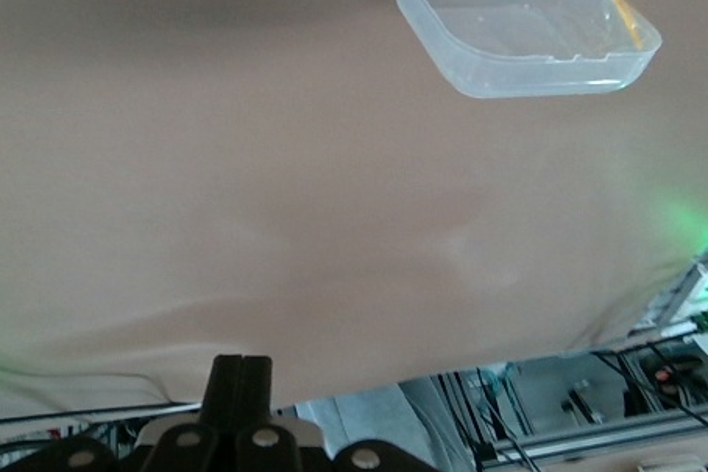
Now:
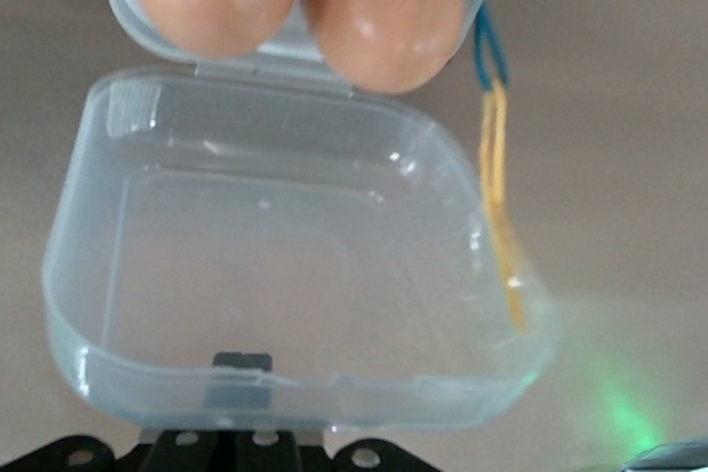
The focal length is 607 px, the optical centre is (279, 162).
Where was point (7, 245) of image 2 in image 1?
[269, 110]
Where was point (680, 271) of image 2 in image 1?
out of view
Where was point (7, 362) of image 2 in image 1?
[250, 212]
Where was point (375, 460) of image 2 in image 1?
on the gripper
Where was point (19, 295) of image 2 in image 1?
[269, 151]
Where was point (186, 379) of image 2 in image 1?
[498, 75]
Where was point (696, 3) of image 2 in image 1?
out of view
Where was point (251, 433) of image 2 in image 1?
on the gripper
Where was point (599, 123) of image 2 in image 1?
out of view
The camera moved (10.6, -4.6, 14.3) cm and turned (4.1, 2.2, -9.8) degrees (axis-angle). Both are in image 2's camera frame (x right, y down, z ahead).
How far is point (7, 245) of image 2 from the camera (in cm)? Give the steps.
Same point in image 1: (269, 110)
Lens distortion: small
With the camera's turn undone = (269, 110) rotated by (-4.1, -2.2, 9.8) degrees = (251, 150)
Disparity in x = 251 − 7 = 244 px
Pixels from centre = 251 − 279 = -28 px
Depth = (focal length × move right − pixels from centre × move ahead) ÷ disparity = (607 × 10.6 − (-28) × 14.3) ÷ 244 = (6434.2 − (-400.4)) ÷ 244 = 6834.6 ÷ 244 = 28.0 cm
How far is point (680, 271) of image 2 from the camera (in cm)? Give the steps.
Same point in image 1: out of view, so can't triangulate
Depth by eye ≈ 34.7 cm
